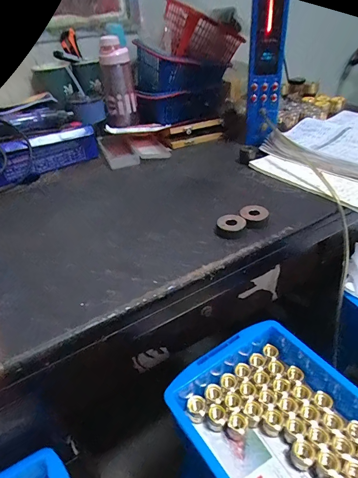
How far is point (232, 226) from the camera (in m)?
0.452
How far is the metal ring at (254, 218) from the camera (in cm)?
47.3
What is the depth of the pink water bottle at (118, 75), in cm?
76.6
